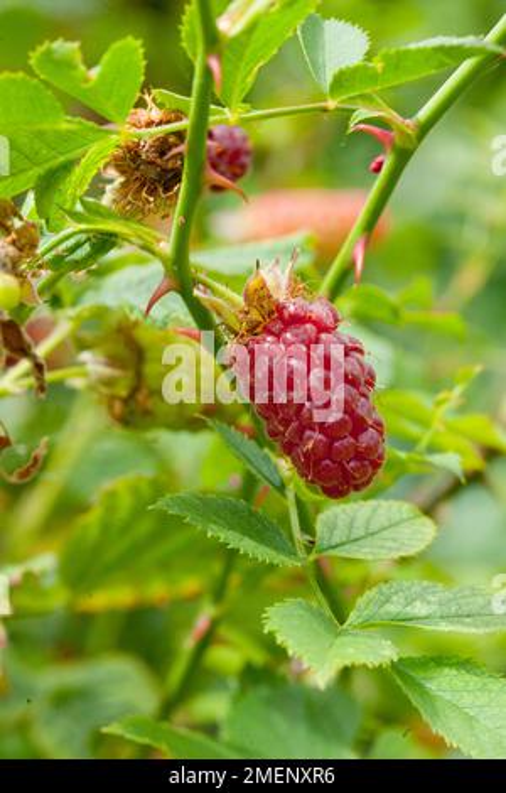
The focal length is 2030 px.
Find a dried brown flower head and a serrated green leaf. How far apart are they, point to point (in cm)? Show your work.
Dried brown flower head: pixel (147, 166), depth ≈ 28.5 cm
Serrated green leaf: pixel (233, 525), depth ≈ 26.9 cm
Difference across the image ≈ 5.1 cm
Depth difference = 28.5 - 26.9 = 1.6 cm
Distance = sqrt(difference across the image^2 + depth difference^2) = sqrt(5.1^2 + 1.6^2) = 5.3 cm
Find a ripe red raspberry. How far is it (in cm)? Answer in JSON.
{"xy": [314, 392], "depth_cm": 26.9}
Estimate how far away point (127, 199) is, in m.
0.287
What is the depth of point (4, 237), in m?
0.276
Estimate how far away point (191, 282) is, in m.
0.278
